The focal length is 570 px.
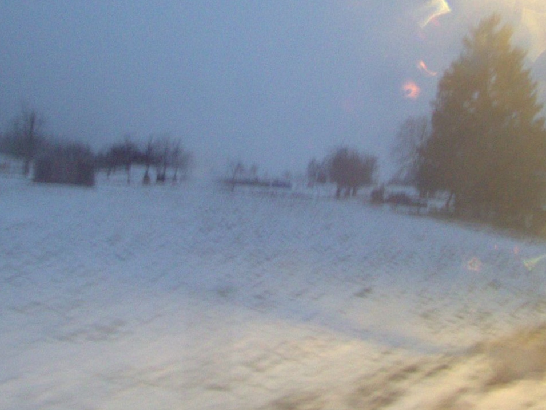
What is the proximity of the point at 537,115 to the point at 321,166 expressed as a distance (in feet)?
95.7

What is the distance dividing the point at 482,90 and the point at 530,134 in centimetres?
584

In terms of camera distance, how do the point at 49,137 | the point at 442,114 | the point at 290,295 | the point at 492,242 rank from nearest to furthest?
the point at 290,295 < the point at 492,242 < the point at 442,114 < the point at 49,137

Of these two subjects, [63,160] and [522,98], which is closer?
[522,98]

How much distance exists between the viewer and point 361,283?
13.6 metres

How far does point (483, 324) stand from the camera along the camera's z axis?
1007cm

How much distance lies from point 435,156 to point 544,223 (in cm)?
2095

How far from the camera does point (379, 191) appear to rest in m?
70.3

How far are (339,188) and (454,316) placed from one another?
221ft

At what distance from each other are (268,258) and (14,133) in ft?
220

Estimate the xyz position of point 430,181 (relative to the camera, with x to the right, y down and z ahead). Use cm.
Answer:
(1450, -205, 5402)

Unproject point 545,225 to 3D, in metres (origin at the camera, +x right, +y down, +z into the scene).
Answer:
(16.57, 1.24, 36.23)

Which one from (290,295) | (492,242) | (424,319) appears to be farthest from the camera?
(492,242)

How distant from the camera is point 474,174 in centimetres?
4990

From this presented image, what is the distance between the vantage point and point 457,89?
5267 centimetres

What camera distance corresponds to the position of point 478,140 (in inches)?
1960

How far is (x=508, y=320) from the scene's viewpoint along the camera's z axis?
35.0ft

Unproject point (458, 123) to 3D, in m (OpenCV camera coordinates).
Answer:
(16.51, -6.96, 52.44)

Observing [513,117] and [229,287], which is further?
[513,117]

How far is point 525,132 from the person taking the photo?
173 feet

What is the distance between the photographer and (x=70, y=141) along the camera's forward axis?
58.4m

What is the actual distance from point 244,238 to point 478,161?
35813 millimetres

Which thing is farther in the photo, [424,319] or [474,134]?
[474,134]
